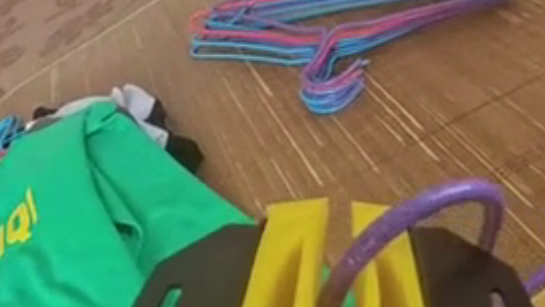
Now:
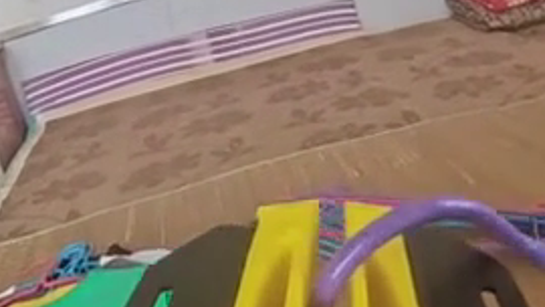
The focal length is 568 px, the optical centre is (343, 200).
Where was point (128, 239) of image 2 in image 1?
[52, 99]
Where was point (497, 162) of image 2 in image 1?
out of view
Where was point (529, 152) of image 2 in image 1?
out of view
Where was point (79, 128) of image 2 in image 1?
out of view
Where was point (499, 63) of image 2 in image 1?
out of view
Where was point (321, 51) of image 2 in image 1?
out of view
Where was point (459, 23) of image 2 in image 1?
out of view
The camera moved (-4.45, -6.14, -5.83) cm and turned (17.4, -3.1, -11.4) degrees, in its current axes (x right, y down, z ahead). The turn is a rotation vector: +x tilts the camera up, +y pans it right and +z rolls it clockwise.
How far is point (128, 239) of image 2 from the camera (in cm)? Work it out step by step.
Match in image 1: (52, 99)
Lens distortion: too large to triangulate
Depth by eye ≈ 113.6 cm
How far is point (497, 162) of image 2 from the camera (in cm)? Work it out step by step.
Match in image 1: out of view, so can't triangulate
Depth by eye ≈ 115.1 cm
